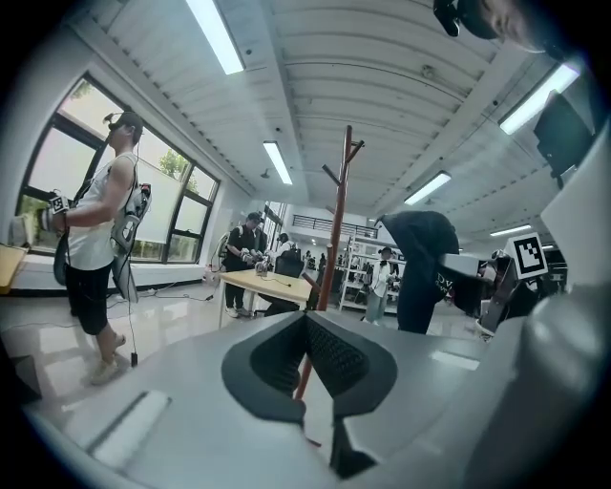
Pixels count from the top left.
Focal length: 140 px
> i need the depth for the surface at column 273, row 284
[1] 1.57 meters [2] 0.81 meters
1
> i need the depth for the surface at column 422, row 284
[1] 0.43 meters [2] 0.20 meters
2
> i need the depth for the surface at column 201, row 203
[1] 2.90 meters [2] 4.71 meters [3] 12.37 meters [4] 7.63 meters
1
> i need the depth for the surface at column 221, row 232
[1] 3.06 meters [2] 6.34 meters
1
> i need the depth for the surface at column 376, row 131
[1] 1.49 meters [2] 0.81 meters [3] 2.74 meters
1
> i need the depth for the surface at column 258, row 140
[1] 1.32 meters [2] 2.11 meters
2
